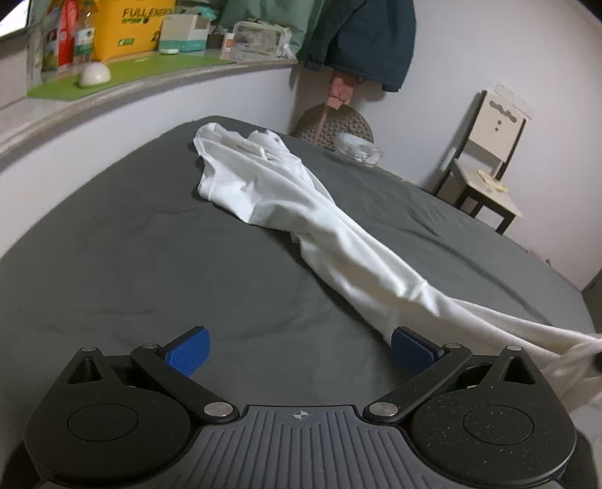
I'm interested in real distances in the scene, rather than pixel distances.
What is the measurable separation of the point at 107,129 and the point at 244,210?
0.323 meters

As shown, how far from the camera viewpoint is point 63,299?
0.812ft

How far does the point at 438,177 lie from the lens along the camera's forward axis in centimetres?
178.5

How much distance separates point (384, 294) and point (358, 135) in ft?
5.430

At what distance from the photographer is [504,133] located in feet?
4.525

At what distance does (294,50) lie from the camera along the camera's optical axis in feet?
3.453

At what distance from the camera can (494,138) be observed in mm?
1419

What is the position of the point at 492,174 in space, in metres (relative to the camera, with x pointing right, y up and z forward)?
(1.353, 0.625, 1.596)

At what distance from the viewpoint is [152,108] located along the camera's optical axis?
478 millimetres

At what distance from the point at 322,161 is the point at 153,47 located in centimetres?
80.2

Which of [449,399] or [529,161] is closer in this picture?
[449,399]

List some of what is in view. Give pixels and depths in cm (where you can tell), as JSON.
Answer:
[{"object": "white garment", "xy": [301, 210]}, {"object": "grey bed", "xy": [113, 244], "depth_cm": 32.4}]

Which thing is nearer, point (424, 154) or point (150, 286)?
point (150, 286)

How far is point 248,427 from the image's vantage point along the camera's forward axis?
0.181 feet

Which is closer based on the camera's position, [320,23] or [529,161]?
[320,23]

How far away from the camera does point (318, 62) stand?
110.8cm

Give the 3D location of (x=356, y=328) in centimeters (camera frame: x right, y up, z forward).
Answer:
(6.6, -8.3, 33.9)

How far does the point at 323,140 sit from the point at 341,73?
19.59 inches
